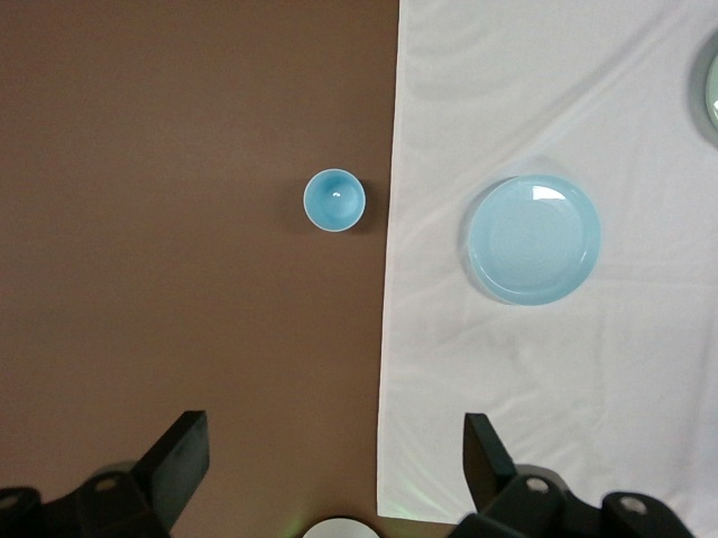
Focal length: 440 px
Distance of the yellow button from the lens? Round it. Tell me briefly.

This photo doesn't show any yellow button.

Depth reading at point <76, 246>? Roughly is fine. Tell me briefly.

It's about 644 millimetres away.

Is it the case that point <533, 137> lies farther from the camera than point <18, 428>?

No

